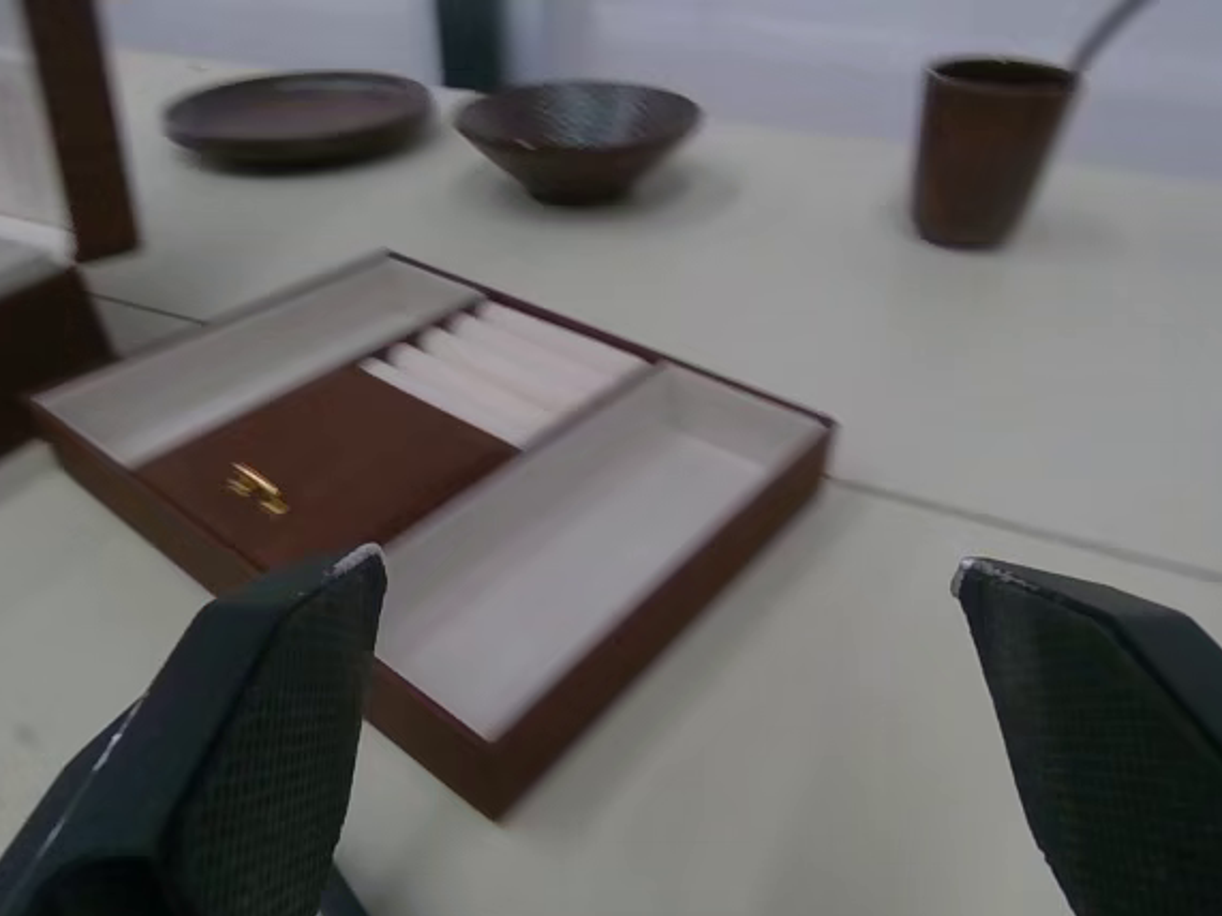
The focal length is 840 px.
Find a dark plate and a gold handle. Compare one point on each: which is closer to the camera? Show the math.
Dark plate: at (390, 112), depth ≈ 57.5 cm
Gold handle: at (249, 482), depth ≈ 23.7 cm
Comparison: 23.7 < 57.5
Closer to the camera: gold handle
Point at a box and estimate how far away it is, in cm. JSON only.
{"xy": [557, 540], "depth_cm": 25.7}
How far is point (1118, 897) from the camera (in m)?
0.07
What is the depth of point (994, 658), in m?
0.10
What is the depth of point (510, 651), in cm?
22.3
